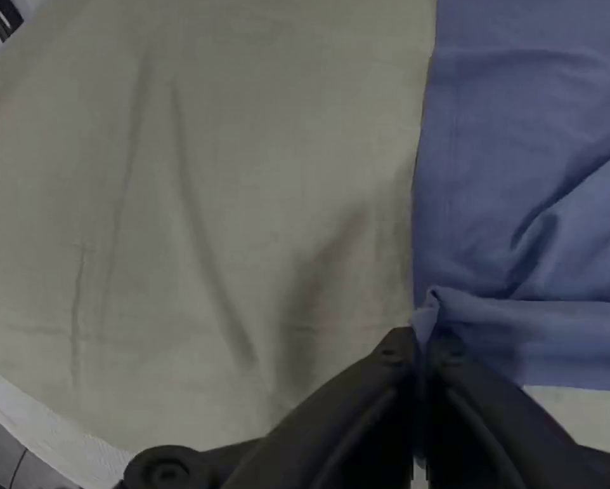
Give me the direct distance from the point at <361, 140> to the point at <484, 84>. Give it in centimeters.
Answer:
9.3 centimeters
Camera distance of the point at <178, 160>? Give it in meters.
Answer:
0.221 meters
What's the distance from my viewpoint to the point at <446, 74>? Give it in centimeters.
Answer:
20.5 centimeters
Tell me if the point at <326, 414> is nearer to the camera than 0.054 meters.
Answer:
nope
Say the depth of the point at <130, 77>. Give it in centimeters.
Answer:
27.4 centimeters
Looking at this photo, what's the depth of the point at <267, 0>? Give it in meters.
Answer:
0.284 meters
